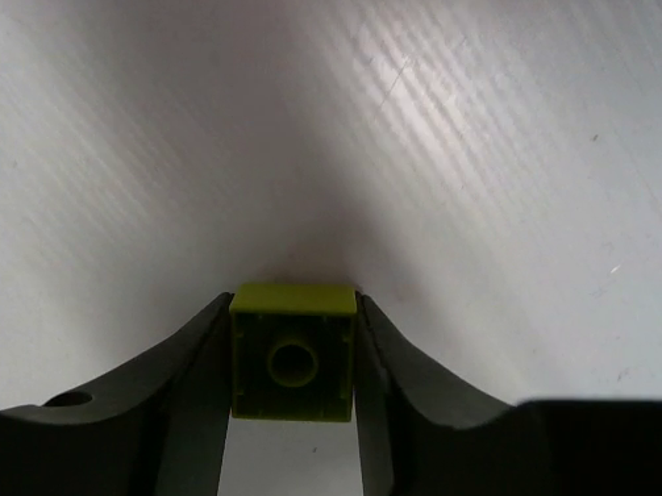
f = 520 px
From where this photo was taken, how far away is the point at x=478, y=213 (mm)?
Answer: 143 millimeters
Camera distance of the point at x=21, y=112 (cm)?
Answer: 13 centimeters
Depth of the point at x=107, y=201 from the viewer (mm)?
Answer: 140 millimeters
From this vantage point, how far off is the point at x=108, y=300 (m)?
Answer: 0.15 meters
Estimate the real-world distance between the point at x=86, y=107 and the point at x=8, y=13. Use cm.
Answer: 3 centimeters
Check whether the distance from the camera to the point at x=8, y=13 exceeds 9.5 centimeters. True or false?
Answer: True
